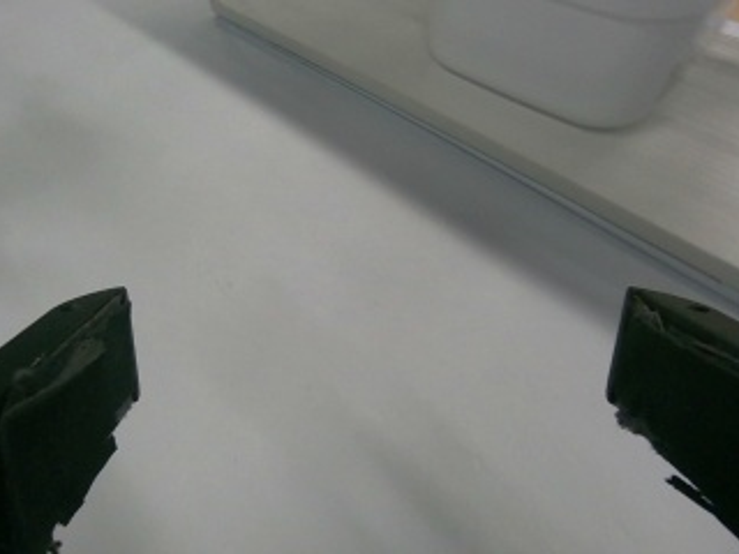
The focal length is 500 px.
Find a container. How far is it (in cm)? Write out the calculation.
Position in the image: (566, 63)
Edges: (444, 64), (682, 64)
Apparent size = 682 − 444 = 238 px
Actual size ≈ 10.4 cm
Depth = focal length × actual size / apparent size = 500 × 10.4 / 238 = 21.8 cm
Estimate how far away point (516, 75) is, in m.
0.234
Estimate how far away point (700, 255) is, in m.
0.188
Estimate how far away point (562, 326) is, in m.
0.191
